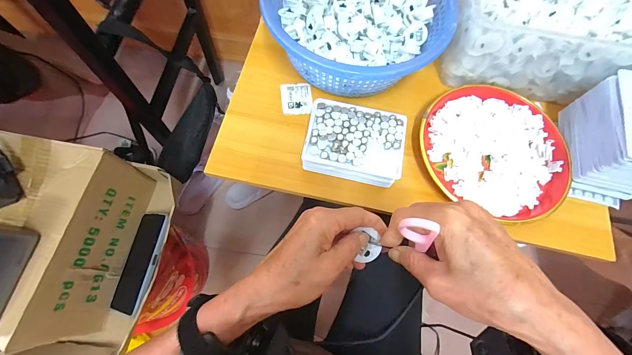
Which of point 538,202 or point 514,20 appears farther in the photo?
point 538,202

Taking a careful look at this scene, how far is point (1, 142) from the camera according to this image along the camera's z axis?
1.345ft

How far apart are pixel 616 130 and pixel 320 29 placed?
41.6 centimetres

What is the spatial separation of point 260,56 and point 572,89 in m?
0.50

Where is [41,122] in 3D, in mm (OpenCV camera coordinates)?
(-925, -186, 967)

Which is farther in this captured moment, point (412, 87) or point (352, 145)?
point (412, 87)

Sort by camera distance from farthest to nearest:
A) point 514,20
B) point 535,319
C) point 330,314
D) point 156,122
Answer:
point 156,122
point 330,314
point 514,20
point 535,319

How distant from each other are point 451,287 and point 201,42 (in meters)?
0.97

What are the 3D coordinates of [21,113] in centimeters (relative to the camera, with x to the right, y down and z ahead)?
(-90.6, -19.7, 88.3)

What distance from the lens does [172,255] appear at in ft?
1.92

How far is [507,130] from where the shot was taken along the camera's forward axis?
450mm

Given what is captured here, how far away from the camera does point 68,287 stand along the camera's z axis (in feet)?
1.28

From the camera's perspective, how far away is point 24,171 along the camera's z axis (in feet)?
1.35

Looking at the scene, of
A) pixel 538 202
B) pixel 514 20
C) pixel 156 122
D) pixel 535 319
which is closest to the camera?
pixel 535 319

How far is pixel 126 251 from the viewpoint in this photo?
0.49m

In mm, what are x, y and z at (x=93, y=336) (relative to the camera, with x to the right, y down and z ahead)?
(-342, 245, 441)

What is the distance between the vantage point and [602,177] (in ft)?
1.24

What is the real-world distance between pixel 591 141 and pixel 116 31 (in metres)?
0.76

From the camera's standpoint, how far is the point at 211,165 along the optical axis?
407 millimetres

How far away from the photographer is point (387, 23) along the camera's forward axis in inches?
18.13

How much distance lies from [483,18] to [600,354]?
15.11 inches

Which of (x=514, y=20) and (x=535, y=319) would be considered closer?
(x=535, y=319)

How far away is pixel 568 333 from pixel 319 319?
0.38 metres
